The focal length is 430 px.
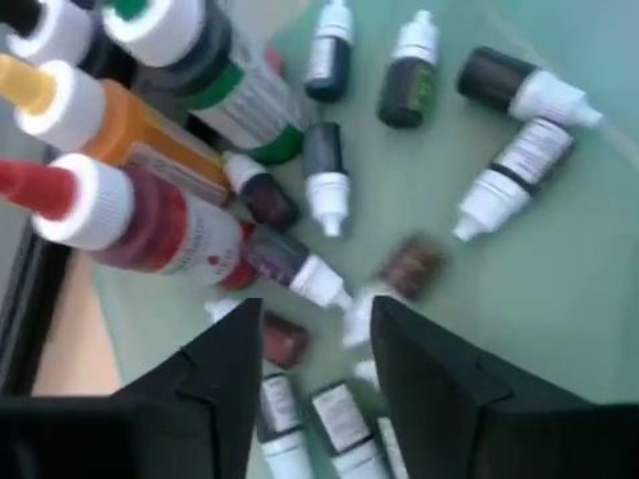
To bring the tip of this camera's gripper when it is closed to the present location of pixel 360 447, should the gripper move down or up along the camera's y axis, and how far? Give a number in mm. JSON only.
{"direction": "down", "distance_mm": 52}

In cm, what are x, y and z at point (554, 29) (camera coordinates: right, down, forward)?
(9.1, -8.1, 17.5)

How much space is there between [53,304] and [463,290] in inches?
9.01

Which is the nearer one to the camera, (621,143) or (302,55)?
(621,143)

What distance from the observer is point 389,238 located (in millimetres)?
180

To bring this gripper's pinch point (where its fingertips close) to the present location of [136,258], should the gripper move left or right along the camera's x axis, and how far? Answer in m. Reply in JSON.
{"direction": "left", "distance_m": 0.060}

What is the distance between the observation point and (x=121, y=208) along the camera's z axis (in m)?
0.124

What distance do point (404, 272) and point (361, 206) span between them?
0.038 m

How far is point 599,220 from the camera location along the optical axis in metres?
0.154

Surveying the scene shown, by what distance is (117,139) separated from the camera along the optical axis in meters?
0.146

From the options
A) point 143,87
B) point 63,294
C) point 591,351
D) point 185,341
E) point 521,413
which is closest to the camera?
point 521,413

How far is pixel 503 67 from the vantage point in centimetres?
16.0

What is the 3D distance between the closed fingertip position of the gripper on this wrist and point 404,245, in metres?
0.069

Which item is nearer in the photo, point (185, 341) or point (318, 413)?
point (318, 413)

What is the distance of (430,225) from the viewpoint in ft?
0.574

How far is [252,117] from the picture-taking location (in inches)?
6.60

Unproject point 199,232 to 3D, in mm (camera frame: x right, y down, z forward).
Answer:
(-44, -3, 153)

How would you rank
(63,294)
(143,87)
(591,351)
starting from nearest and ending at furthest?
(591,351)
(143,87)
(63,294)

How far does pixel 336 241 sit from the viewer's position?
0.617 feet

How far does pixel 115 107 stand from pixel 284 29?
0.112 metres

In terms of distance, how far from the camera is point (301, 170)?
0.201 m

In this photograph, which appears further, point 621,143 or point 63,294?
point 63,294

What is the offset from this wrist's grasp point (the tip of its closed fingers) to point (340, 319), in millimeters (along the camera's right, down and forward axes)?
(8, 13, 70)

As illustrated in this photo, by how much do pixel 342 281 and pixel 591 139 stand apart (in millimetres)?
102

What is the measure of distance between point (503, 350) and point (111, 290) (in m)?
0.197

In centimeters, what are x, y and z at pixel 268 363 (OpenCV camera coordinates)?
(-2.3, 5.4, 18.6)

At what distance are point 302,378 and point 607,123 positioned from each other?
14.8 centimetres
